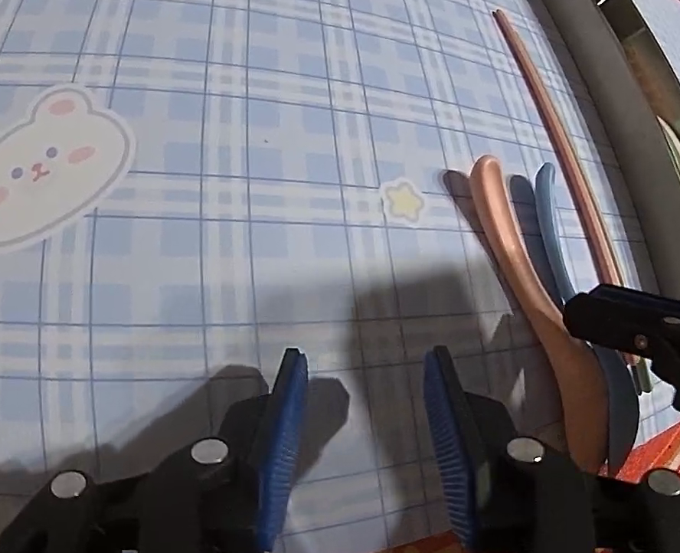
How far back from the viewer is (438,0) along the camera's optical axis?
0.238 metres

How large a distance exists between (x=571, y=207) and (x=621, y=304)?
0.087 m

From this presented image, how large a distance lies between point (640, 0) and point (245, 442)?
26.01 inches

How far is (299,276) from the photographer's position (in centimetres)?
15.6

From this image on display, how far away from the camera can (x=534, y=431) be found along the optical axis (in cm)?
17.4

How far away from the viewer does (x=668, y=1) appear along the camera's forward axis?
526 millimetres

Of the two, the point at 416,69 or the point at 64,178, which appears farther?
the point at 416,69

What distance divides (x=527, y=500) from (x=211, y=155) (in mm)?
140

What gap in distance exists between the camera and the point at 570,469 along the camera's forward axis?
0.070m

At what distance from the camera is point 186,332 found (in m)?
0.136

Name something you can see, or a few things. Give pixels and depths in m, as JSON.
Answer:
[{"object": "spoons", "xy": [519, 261], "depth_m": 0.187}, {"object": "blue plaid mat", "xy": [214, 63], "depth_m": 0.167}, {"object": "tray", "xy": [619, 86], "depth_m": 0.249}]

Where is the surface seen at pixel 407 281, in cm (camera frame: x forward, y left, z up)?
(17.2, -2.5, -0.2)

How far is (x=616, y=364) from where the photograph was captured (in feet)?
0.572

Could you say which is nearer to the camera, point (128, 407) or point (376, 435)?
point (128, 407)

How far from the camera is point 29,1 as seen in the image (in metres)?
0.140

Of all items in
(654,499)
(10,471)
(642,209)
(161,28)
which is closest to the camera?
(654,499)

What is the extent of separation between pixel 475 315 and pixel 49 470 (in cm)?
15.9

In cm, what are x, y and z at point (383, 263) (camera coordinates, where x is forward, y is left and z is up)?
(17.0, -1.6, 0.5)
